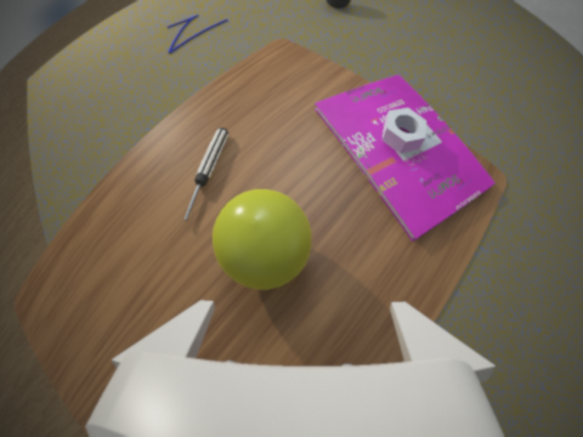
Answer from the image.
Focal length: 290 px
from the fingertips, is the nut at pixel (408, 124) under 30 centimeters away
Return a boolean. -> True
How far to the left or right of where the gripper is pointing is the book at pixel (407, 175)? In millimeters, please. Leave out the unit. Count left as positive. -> -90
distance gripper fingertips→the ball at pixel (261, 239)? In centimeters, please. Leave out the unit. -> 6
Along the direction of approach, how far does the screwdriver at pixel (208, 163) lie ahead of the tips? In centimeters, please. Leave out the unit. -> 15
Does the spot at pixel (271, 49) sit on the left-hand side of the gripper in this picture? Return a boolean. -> True
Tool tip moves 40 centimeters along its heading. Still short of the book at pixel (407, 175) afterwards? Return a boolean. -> False
